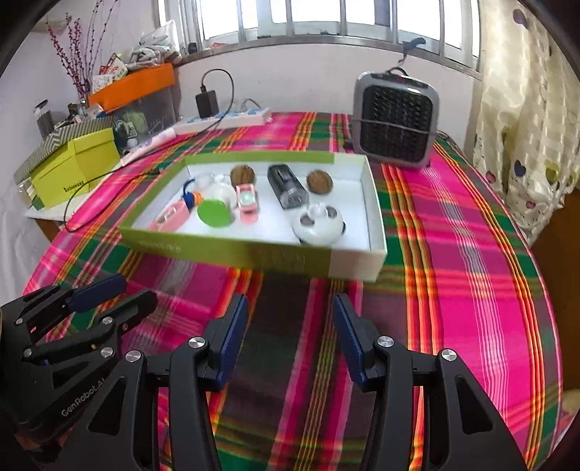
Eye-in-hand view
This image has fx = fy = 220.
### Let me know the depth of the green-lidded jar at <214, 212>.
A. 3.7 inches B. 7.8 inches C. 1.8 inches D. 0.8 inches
B.

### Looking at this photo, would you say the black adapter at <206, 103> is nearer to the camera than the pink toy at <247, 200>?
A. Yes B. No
B.

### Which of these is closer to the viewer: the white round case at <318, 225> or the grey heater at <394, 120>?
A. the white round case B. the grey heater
A.

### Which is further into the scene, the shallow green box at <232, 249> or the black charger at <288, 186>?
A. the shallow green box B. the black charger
B.

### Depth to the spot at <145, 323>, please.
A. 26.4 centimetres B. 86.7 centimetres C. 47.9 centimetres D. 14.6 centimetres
D.

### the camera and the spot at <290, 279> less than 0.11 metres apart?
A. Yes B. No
B.

